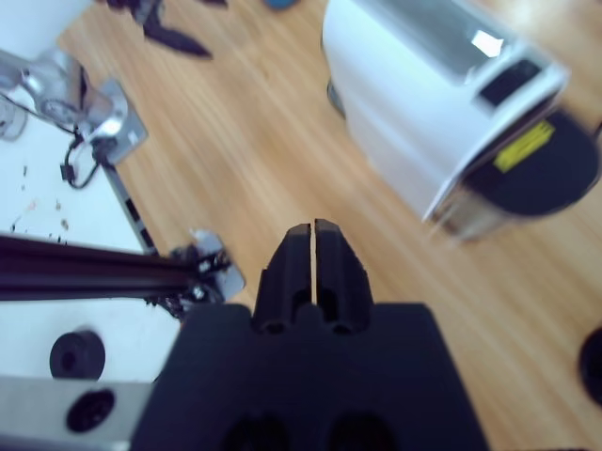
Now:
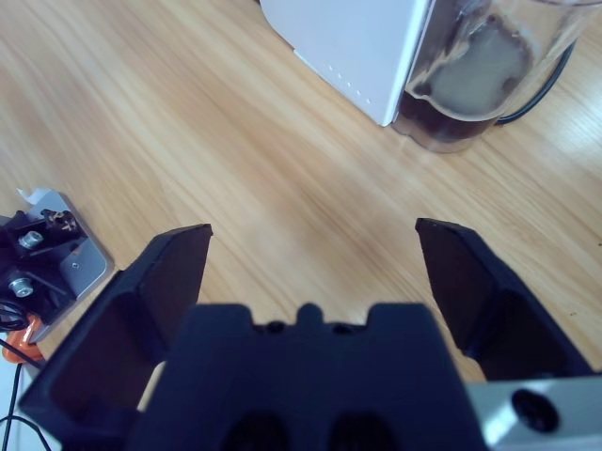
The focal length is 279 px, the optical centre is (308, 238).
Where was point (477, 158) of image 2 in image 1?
[486, 248]
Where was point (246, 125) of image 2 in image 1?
[332, 205]
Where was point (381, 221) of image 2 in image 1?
[413, 281]
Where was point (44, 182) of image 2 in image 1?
[205, 225]
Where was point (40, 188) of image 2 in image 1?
[203, 228]
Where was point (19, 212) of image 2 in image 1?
[191, 246]
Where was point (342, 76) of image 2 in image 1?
[398, 186]
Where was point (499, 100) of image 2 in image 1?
[491, 229]
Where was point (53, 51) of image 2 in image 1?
[208, 135]
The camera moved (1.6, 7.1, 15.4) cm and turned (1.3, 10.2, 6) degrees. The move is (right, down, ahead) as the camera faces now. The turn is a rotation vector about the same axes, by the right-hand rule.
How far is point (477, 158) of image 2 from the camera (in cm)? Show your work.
In image 1: (486, 248)
Lens distortion: small
Corrected for the turn = (486, 248) rotated by (-1.3, -10.2, -6) degrees = (423, 239)
Disparity in y = 239 - 158 = 81 px
Pixels from centre = 239 - 238 = 1 px
Depth = (focal length * move down - pixels from centre * move ahead) / disparity = (279 * 7.1 - 1 * 15.4) / 81 = (1980.9 - 15.4) / 81 = 1965.5 / 81 = 24.3 cm
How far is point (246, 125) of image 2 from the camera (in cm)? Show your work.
In image 1: (332, 205)
Lens distortion: small
Corrected for the turn = (332, 205) rotated by (-1.3, -10.2, -6) degrees = (279, 212)
Disparity in y = 212 - 125 = 87 px
Pixels from centre = 212 - 238 = -26 px
Depth = (focal length * move down - pixels from centre * move ahead) / disparity = (279 * 7.1 - (-26) * 15.4) / 87 = (1980.9 - (-400.4)) / 87 = 2381.3 / 87 = 27.4 cm
